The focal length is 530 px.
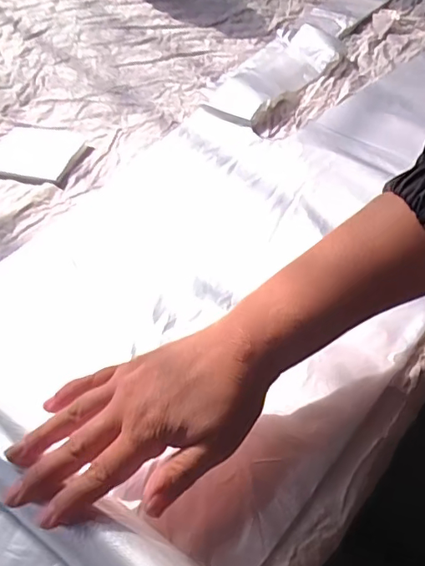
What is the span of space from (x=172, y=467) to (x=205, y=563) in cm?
7.2

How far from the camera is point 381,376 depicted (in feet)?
1.170

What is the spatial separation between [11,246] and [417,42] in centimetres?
49.8

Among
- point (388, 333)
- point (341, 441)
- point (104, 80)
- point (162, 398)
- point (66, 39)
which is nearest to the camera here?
point (162, 398)

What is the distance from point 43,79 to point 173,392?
476 mm

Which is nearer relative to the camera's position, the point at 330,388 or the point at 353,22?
the point at 330,388

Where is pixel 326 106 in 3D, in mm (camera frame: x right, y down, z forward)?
(120, -183, 561)

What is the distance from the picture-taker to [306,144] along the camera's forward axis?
1.702 ft

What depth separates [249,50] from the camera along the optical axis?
64.1cm

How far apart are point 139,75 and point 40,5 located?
0.749 ft

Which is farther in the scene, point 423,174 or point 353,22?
point 353,22

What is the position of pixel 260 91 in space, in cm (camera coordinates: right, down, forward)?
(5.1, -19.6, 56.3)

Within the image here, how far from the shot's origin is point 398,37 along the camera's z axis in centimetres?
62.9

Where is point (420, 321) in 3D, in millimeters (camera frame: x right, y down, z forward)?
(155, 29, 383)

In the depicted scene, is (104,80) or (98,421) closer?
(98,421)

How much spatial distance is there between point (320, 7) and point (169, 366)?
0.561 metres

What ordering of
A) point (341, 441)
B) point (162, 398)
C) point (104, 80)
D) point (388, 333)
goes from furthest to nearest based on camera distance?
point (104, 80) → point (388, 333) → point (341, 441) → point (162, 398)

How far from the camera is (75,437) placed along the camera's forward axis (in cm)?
29.4

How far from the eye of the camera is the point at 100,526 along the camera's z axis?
0.926 ft

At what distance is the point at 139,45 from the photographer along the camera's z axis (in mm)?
672

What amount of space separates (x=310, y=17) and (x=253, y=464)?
55.8 cm

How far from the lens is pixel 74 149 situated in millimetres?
551

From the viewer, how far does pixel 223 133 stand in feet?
1.732
